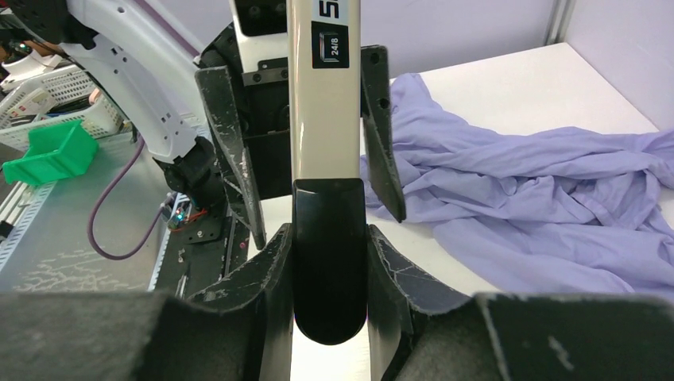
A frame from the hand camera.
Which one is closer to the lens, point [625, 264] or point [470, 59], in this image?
point [625, 264]
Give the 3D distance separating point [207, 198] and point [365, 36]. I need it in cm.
about 48.2 centimetres
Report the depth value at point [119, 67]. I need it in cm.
about 42.2 centimetres
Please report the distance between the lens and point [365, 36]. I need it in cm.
about 75.6 centimetres
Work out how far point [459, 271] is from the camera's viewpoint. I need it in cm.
about 47.7 centimetres
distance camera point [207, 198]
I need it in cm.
about 61.8 centimetres
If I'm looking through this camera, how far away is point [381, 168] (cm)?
about 21.7 centimetres
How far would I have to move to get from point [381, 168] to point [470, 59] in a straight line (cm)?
about 72.5 centimetres
